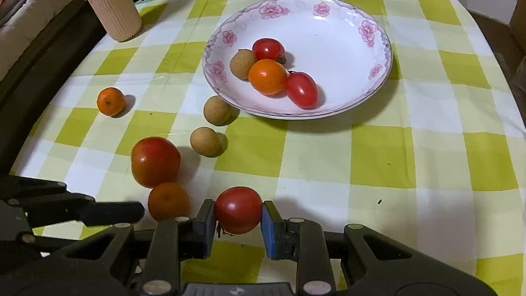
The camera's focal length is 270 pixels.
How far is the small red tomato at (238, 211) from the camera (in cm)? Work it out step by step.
Real span ≈ 2.5 cm
Opposite edges: (238, 186), (238, 233)
Span in pixels = 233 − 186 = 47 px
Distance from the camera = focal length × real span ÷ span in pixels = 270 × 2.5 ÷ 47 = 14.4 cm
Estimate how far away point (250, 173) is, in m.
0.220
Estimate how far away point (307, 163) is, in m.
0.212
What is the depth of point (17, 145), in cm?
30.1
